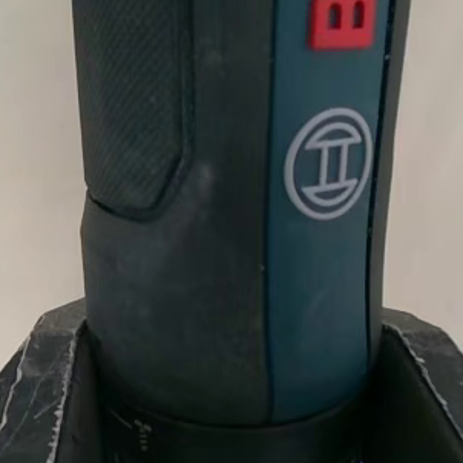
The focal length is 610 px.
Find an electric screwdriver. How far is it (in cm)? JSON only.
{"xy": [241, 6], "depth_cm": 5.6}
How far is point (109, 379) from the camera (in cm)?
7.5
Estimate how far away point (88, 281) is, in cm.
7.5
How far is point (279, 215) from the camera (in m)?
0.06
